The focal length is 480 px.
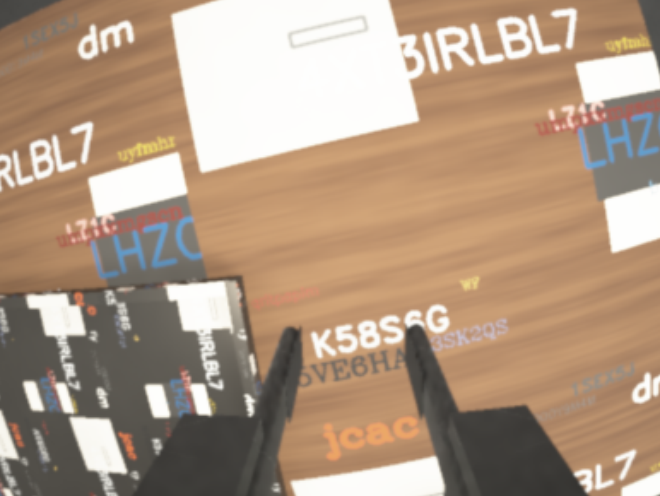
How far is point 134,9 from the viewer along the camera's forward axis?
22.5 centimetres

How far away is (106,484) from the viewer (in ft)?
0.89

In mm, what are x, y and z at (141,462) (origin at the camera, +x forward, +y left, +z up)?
(265, 117, -135)

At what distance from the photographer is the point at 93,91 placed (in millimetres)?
233

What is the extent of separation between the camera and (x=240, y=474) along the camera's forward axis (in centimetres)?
7.1

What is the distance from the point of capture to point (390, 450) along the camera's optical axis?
255mm

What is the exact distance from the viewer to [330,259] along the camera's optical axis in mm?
239

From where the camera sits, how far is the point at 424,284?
23.8cm

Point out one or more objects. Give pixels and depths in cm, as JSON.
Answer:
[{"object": "tray", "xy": [81, 407], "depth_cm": 26.2}]

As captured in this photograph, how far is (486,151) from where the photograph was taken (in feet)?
0.74
